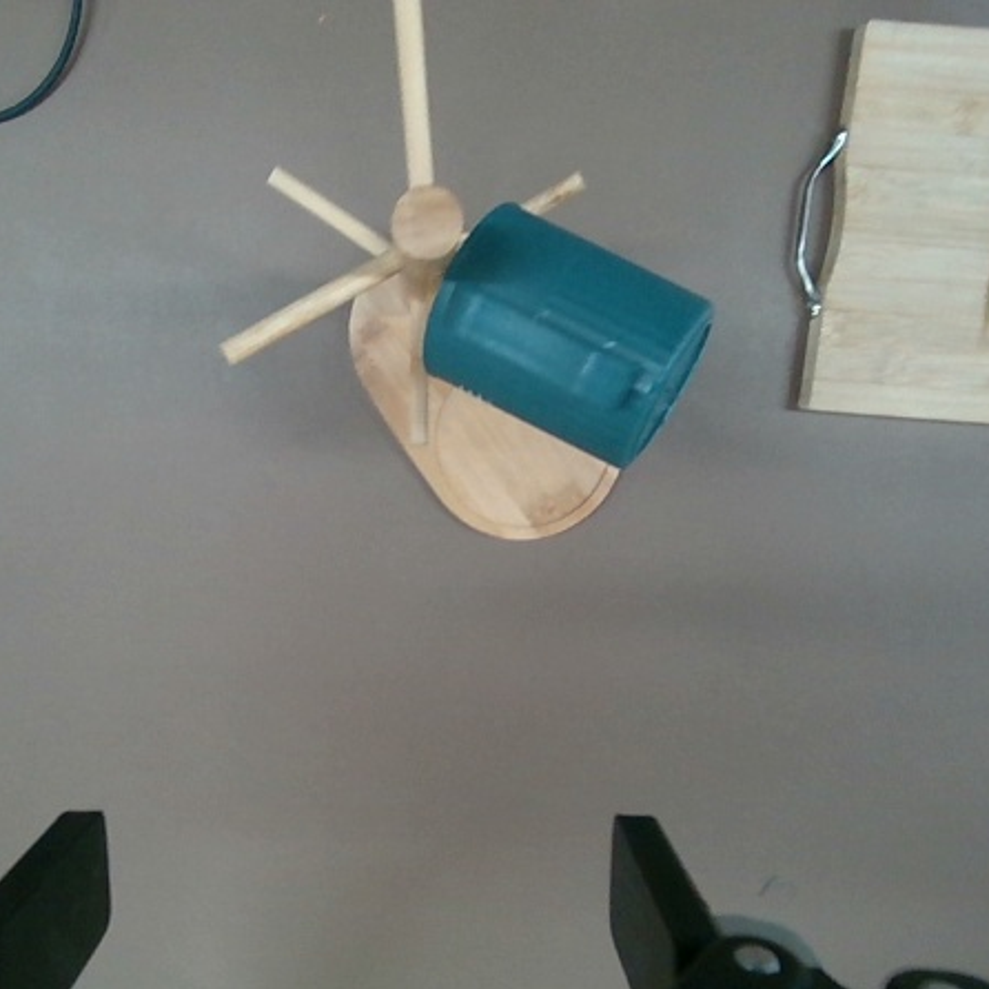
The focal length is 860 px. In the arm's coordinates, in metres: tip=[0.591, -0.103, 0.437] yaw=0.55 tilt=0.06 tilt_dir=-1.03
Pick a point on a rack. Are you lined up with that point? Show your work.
Rack: pixel (506, 466)
Going straight down, the gripper lands at: (399, 536)
Error right in the image ≈ 0.074 m
Error up in the image ≈ 0.048 m
Image right, in the arm's axes = (cos(yaw), sin(yaw)) = (cos(0.55), sin(0.55)) = (0.853, 0.523)
Image up, in the arm's axes = (-sin(yaw), cos(yaw)) = (-0.523, 0.853)
Move = error right × image right + error up × image up = 0.074 × (0.853, 0.523) + 0.048 × (-0.523, 0.853) = (0.038, 0.080) m
Goal = tip + move = (0.591, -0.103) + (0.038, 0.080) = (0.629, -0.023) m
Length of the move = √(0.038² + 0.080²) = 0.089 m
Lined up (within 0.02 m)? 0.089 ≥ 0.02, so no
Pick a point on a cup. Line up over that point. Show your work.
Cup: pixel (566, 333)
Going straight down, the gripper lands at: (399, 536)
Error right in the image ≈ 0.070 m
Error up in the image ≈ 0.114 m
Image right, in the arm's axes = (cos(yaw), sin(yaw)) = (cos(0.55), sin(0.55)) = (0.853, 0.523)
Image up, in the arm's axes = (-sin(yaw), cos(yaw)) = (-0.523, 0.853)
Move = error right × image right + error up × image up = 0.070 × (0.853, 0.523) + 0.114 × (-0.523, 0.853) = (0.000, 0.134) m
Goal = tip + move = (0.591, -0.103) + (0.000, 0.134) = (0.591, 0.031) m
Length of the move = √(0.000² + 0.134²) = 0.134 m
Already lined up (within 0.02 m)? 0.134 ≥ 0.02, so no
